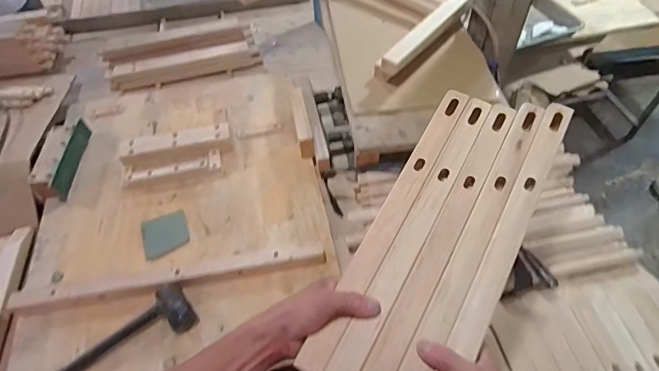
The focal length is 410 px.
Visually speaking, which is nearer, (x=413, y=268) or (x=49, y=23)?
(x=413, y=268)

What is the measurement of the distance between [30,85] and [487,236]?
123.8 cm

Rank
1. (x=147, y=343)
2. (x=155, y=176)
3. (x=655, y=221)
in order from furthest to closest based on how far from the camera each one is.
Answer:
1. (x=655, y=221)
2. (x=155, y=176)
3. (x=147, y=343)

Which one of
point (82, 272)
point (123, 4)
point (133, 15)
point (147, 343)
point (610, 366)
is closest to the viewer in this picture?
point (610, 366)

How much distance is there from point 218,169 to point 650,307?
889 millimetres

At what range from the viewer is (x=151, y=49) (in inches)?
48.97

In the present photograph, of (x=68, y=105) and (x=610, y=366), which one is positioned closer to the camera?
(x=610, y=366)

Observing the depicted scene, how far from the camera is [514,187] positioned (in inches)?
20.09

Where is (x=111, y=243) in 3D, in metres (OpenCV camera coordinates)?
(-0.447, 0.120, 0.870)

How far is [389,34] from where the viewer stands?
3.311 feet

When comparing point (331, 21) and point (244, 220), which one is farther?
point (331, 21)

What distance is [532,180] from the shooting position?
1.674 ft

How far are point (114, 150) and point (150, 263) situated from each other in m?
0.329

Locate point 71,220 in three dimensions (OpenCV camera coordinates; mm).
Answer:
(-553, 76, 915)

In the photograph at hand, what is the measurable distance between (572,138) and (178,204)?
6.427 feet

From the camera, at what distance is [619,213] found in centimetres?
173.6

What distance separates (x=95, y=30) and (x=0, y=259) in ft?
2.837

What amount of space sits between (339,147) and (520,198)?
0.599m

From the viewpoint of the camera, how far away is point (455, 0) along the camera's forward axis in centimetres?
96.0

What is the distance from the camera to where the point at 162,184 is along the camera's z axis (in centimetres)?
95.0

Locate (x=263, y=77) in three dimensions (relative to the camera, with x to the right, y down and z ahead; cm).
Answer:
(-19.0, -31.2, 122.5)

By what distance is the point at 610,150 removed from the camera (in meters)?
1.972

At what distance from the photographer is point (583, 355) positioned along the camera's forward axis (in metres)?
0.597
